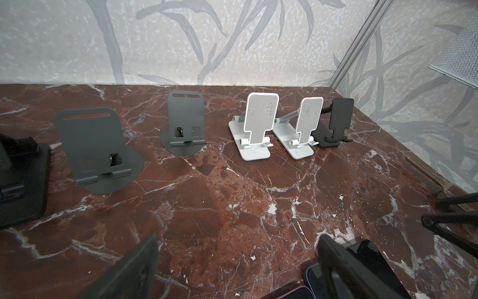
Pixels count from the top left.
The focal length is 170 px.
In the gripper's forward direction, the gap from the tips to the black stand at pixel (x=341, y=109) measures 13 inches.
The phone at pixel (x=364, y=250) is positioned to the gripper's right.
Ignoring sideways offset, the phone at pixel (x=364, y=250) is ahead of the fingertips along the approach axis by 4 inches.
In the end effector frame, the vertical misalignment between the approach axis and the phone at pixel (x=364, y=250) is 6 inches down.
Measured sideways from the fingers, the position of the black stand at pixel (x=341, y=109) is 9 inches right.
